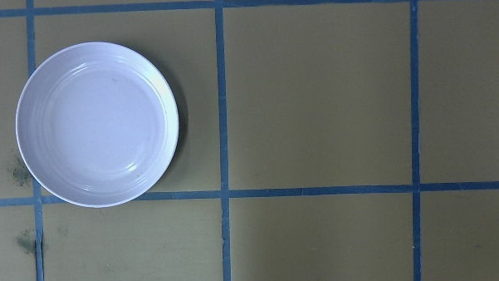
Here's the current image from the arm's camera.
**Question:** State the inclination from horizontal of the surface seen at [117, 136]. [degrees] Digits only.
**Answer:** 1

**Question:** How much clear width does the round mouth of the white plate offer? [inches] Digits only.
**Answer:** 7.4

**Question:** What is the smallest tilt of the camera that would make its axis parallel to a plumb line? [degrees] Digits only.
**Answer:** 3

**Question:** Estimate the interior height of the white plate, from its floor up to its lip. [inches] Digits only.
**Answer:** 0.9

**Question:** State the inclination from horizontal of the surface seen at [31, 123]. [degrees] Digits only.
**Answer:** 37

